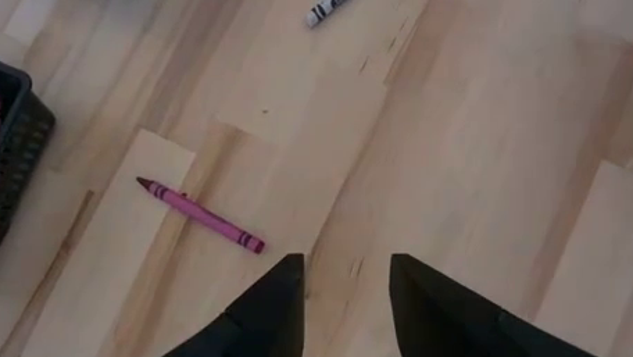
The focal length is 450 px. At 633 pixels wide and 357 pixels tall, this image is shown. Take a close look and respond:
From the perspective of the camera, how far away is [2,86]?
0.270 meters

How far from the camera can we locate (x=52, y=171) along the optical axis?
0.290 m

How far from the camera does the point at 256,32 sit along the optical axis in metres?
0.300

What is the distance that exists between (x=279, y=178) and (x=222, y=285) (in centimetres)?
7.5

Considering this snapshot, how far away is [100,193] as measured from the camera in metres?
0.287

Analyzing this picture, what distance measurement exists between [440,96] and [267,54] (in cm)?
11.5

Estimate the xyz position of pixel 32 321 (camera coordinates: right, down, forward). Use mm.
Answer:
(-179, 90, 275)

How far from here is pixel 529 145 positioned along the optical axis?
28.3 centimetres

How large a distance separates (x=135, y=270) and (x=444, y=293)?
24.3 cm

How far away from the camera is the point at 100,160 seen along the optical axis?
29.0 centimetres

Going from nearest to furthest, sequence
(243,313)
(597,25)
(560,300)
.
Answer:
1. (243,313)
2. (560,300)
3. (597,25)

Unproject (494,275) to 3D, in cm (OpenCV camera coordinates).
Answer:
(10.8, 5.9, 27.1)

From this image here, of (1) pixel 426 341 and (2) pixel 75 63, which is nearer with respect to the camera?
(1) pixel 426 341

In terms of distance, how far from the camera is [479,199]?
279 mm

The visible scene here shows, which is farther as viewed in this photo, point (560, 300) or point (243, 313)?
point (560, 300)

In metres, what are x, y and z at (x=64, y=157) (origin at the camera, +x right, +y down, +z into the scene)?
(-0.164, -0.014, 0.291)

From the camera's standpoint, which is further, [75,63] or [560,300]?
[75,63]

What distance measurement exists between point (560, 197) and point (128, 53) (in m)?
0.293

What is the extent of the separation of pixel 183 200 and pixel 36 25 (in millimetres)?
162

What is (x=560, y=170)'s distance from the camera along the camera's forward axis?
0.280 metres

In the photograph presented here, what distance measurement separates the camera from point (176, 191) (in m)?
0.285

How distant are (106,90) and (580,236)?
1.036 feet

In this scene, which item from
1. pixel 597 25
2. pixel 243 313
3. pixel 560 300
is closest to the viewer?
pixel 243 313
